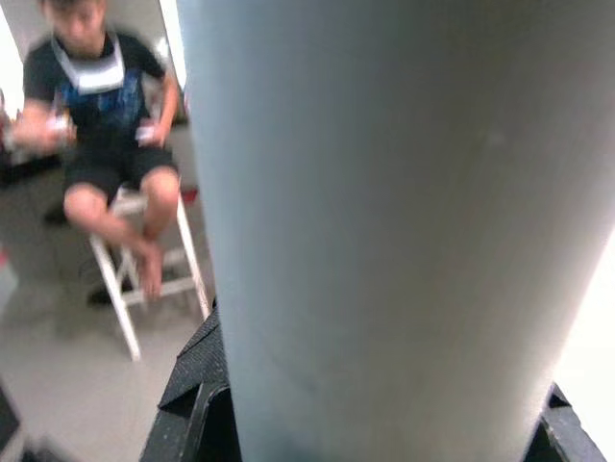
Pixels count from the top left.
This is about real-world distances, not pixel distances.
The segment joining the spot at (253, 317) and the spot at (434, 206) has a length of 2.9 cm.
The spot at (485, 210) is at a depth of 4.0 cm.
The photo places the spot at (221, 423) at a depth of 6.1 cm.
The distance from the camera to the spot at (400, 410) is 5.3 cm.
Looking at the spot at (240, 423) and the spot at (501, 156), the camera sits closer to the spot at (501, 156).
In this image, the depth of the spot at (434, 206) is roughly 4.0 cm.
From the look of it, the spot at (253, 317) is 5.4 cm from the camera.
